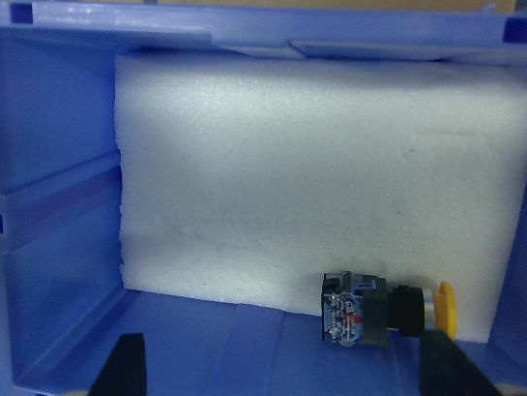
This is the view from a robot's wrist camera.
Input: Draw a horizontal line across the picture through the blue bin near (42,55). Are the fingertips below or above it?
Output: Below
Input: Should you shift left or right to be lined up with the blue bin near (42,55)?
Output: Left
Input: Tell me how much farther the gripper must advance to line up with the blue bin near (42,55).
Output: 0.074 metres
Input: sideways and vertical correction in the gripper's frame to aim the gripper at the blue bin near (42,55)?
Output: 0.113 metres left and 0.113 metres up
